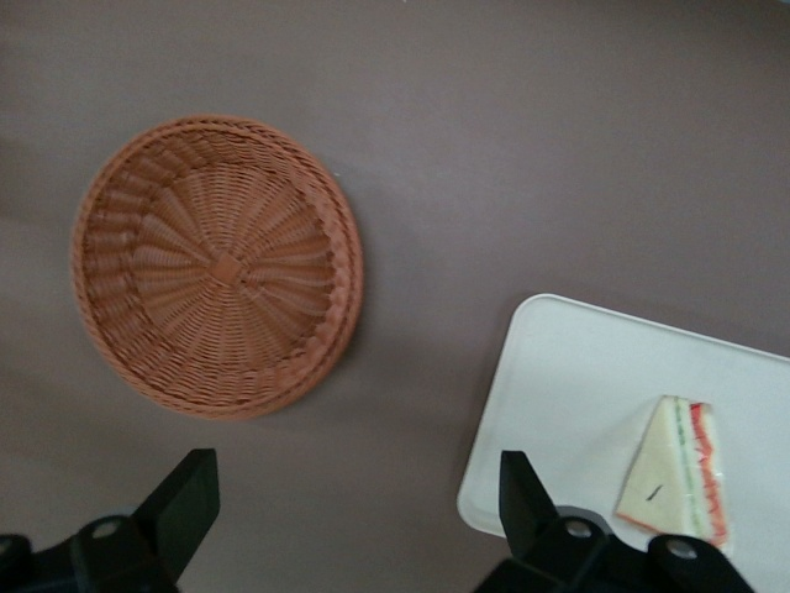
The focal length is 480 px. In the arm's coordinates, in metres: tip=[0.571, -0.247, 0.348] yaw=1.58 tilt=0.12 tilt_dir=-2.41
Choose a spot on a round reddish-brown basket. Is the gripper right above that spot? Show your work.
Round reddish-brown basket: pixel (217, 252)
Going straight down, the gripper lands at: (410, 326)
Offset right in the picture ≈ -0.199 m
Offset up in the picture ≈ 0.080 m
Picture right, in the arm's axes = (cos(yaw), sin(yaw)) = (cos(1.58), sin(1.58)) = (-0.009, 1.000)
Picture up, in the arm's axes = (-sin(yaw), cos(yaw)) = (-1.000, -0.009)
Move = offset right × picture right + offset up × picture up = -0.199 × (-0.009, 1.000) + 0.080 × (-1.000, -0.009) = (-0.078, -0.200) m
Target = tip + move = (0.571, -0.247) + (-0.078, -0.200) = (0.493, -0.447) m
Distance to move = √((-0.078)² + (-0.200)²) = 0.215 m
Lined up (within 0.02 m)? 0.215 ≥ 0.02, so no
